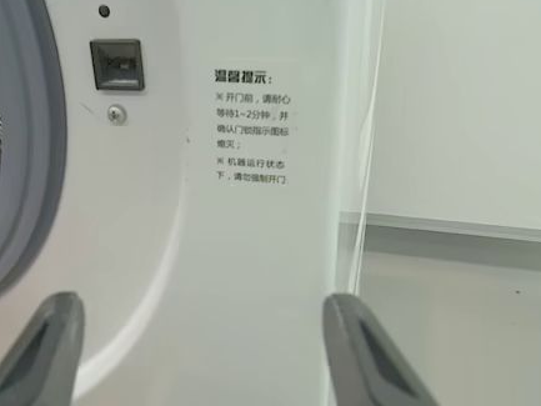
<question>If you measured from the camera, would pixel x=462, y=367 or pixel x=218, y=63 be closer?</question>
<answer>pixel x=218, y=63</answer>
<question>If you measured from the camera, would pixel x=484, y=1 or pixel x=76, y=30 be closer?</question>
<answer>pixel x=76, y=30</answer>
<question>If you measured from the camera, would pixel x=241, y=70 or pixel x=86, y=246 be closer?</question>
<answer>pixel x=241, y=70</answer>
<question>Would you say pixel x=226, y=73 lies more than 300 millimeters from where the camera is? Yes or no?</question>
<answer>no</answer>
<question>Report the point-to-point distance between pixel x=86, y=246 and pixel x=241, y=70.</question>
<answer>approximately 125 millimeters</answer>
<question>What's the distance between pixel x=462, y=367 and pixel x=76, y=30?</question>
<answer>approximately 634 millimeters</answer>
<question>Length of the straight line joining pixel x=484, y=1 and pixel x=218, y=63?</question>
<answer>approximately 610 millimeters</answer>
